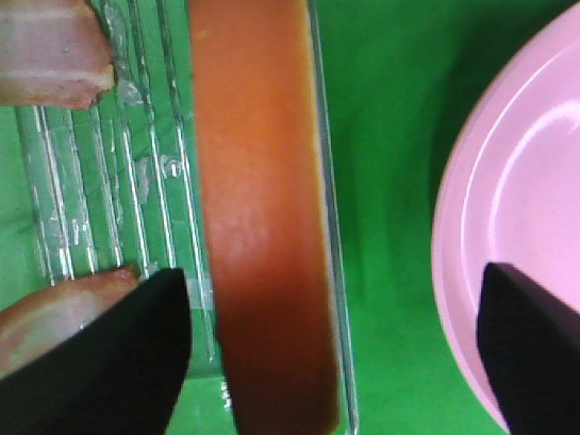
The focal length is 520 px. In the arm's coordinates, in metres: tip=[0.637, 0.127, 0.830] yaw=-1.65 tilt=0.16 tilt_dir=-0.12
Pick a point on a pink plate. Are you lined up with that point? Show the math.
Pink plate: at (558, 188)
Where the gripper would land: (326, 193)
Error right in the picture ≈ 0.092 m
Error up in the picture ≈ 0.006 m
Picture right, in the arm's axes = (cos(yaw), sin(yaw)) = (cos(-1.65), sin(-1.65)) = (-0.079, -0.997)
Picture up, in the arm's axes = (-sin(yaw), cos(yaw)) = (0.997, -0.079)
Move = error right · picture right + error up · picture up = 0.092 · (-0.079, -0.997) + 0.006 · (0.997, -0.079) = (-0.001, -0.092) m
Target = tip + move = (0.637, 0.127) + (-0.001, -0.092) = (0.636, 0.035) m
Length of the move = √((-0.001)² + (-0.092)²) = 0.092 m
Lined up (within 0.02 m)? 0.092 ≥ 0.02, so no
